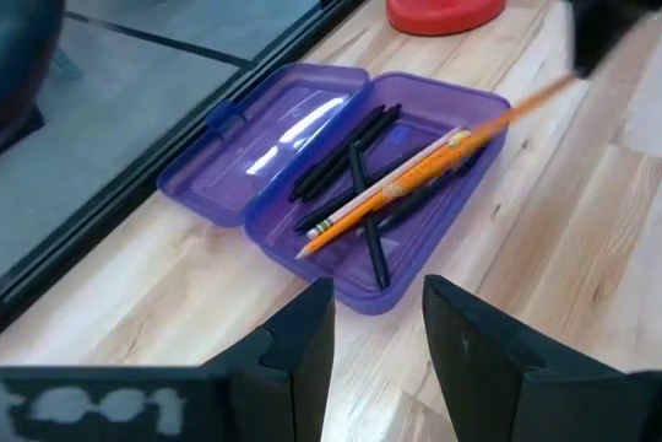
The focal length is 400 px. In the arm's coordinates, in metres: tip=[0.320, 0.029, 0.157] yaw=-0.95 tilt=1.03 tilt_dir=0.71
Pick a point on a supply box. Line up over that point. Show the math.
Supply box: pixel (318, 184)
Spot straight below the gripper: (407, 428)
Error right in the picture: about -0.059 m
Error up in the picture: about 0.196 m
Picture right, in the arm's axes = (cos(yaw), sin(yaw)) = (cos(-0.95), sin(-0.95)) = (0.582, -0.813)
Picture up, in the arm's axes = (-sin(yaw), cos(yaw)) = (0.813, 0.582)
Move = error right * picture right + error up * picture up = -0.059 * (0.582, -0.813) + 0.196 * (0.813, 0.582) = (0.125, 0.162) m
New position = tip + move = (0.320, 0.029) + (0.125, 0.162) = (0.445, 0.191) m
Distance to move = sqrt(0.125^2 + 0.162^2) = 0.205 m
Lined up already (within 0.02 m)? 0.205 >= 0.02, so no
